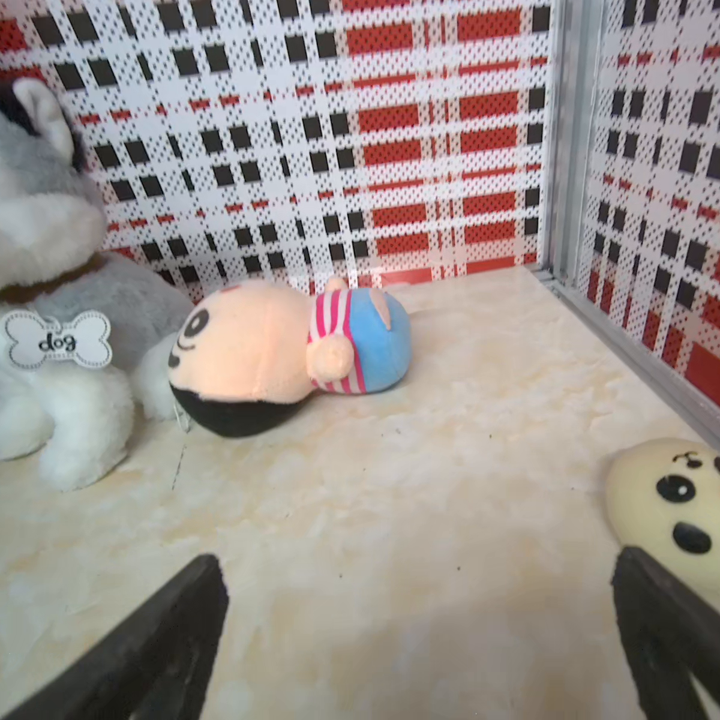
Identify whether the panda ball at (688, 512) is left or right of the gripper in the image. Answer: right
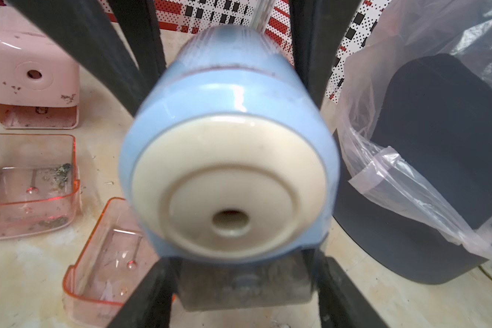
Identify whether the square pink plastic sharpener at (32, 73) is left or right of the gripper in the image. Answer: left
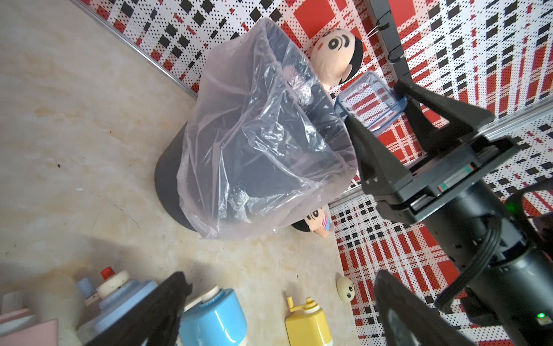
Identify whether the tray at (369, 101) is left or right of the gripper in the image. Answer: right
